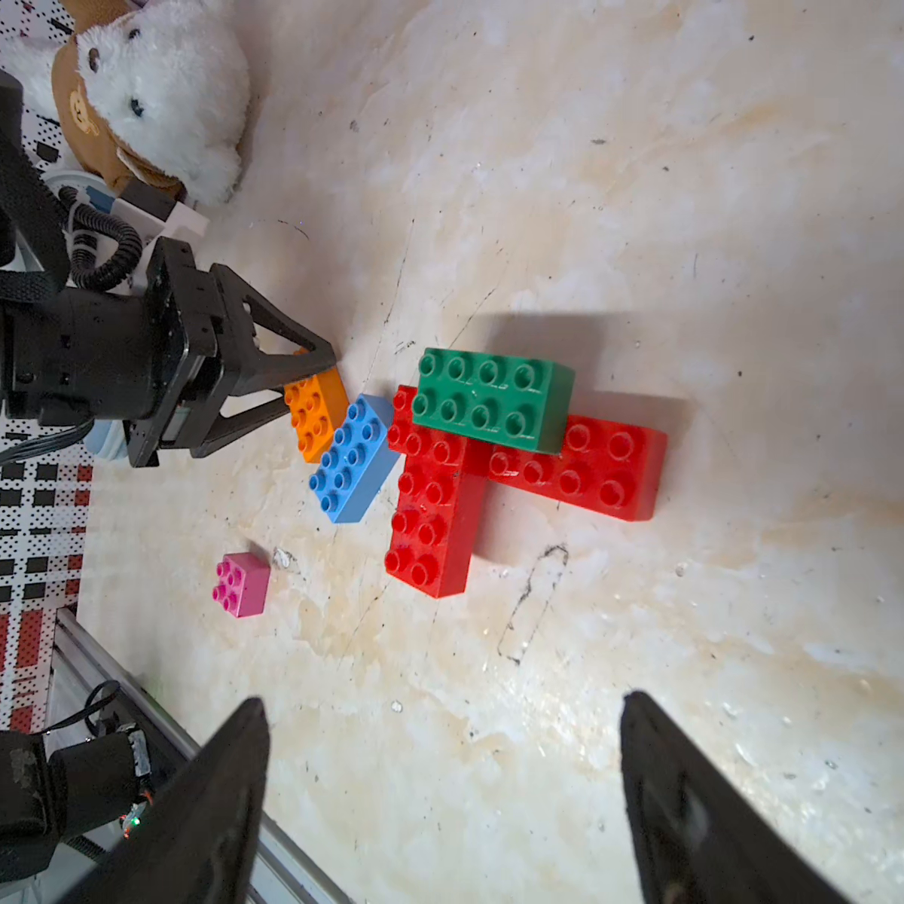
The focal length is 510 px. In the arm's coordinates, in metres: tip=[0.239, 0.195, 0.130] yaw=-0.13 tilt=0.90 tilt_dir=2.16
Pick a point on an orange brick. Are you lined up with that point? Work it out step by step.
Orange brick: pixel (316, 400)
Spot straight below the gripper: (648, 638)
Gap right in the image ≈ -0.181 m
Gap up in the image ≈ 0.109 m
Image right, in the arm's axes = (cos(yaw), sin(yaw)) = (cos(-0.13), sin(-0.13)) = (0.992, -0.130)
Image up, in the arm's axes = (-sin(yaw), cos(yaw)) = (0.130, 0.992)
Move = gap right × image right + gap up × image up = -0.181 × (0.992, -0.130) + 0.109 × (0.130, 0.992) = (-0.165, 0.132) m
Goal = tip + move = (0.239, 0.195) + (-0.165, 0.132) = (0.074, 0.327) m
Length of the move = √((-0.165)² + 0.132²) = 0.211 m
Lined up (within 0.02 m)? 0.211 ≥ 0.02, so no
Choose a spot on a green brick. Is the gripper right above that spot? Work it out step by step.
Green brick: pixel (486, 397)
Spot straight below the gripper: (648, 638)
Gap right in the image ≈ -0.043 m
Gap up in the image ≈ 0.085 m
Image right, in the arm's axes = (cos(yaw), sin(yaw)) = (cos(-0.13), sin(-0.13)) = (0.992, -0.130)
Image up, in the arm's axes = (-sin(yaw), cos(yaw)) = (0.130, 0.992)
Move = gap right × image right + gap up × image up = -0.043 × (0.992, -0.130) + 0.085 × (0.130, 0.992) = (-0.032, 0.090) m
Goal = tip + move = (0.239, 0.195) + (-0.032, 0.090) = (0.207, 0.285) m
Length of the move = √((-0.032)² + 0.090²) = 0.096 m
Lined up (within 0.02 m)? 0.096 ≥ 0.02, so no
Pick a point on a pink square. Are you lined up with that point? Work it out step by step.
Pink square: pixel (240, 591)
Spot straight below the gripper: (648, 638)
Gap right in the image ≈ -0.259 m
Gap up in the image ≈ -0.001 m
Image right, in the arm's axes = (cos(yaw), sin(yaw)) = (cos(-0.13), sin(-0.13)) = (0.992, -0.130)
Image up, in the arm's axes = (-sin(yaw), cos(yaw)) = (0.130, 0.992)
Move = gap right × image right + gap up × image up = -0.259 × (0.992, -0.130) + (-0.001) × (0.130, 0.992) = (-0.257, 0.033) m
Goal = tip + move = (0.239, 0.195) + (-0.257, 0.033) = (-0.018, 0.228) m
Length of the move = √((-0.257)² + 0.033²) = 0.259 m
Lined up (within 0.02 m)? 0.259 ≥ 0.02, so no
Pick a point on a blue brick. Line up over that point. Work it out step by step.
Blue brick: pixel (346, 481)
Spot straight below the gripper: (648, 638)
Gap right in the image ≈ -0.146 m
Gap up in the image ≈ 0.062 m
Image right, in the arm's axes = (cos(yaw), sin(yaw)) = (cos(-0.13), sin(-0.13)) = (0.992, -0.130)
Image up, in the arm's axes = (-sin(yaw), cos(yaw)) = (0.130, 0.992)
Move = gap right × image right + gap up × image up = -0.146 × (0.992, -0.130) + 0.062 × (0.130, 0.992) = (-0.137, 0.080) m
Goal = tip + move = (0.239, 0.195) + (-0.137, 0.080) = (0.102, 0.275) m
Length of the move = √((-0.137)² + 0.080²) = 0.159 m
Lined up already (within 0.02 m)? 0.159 ≥ 0.02, so no
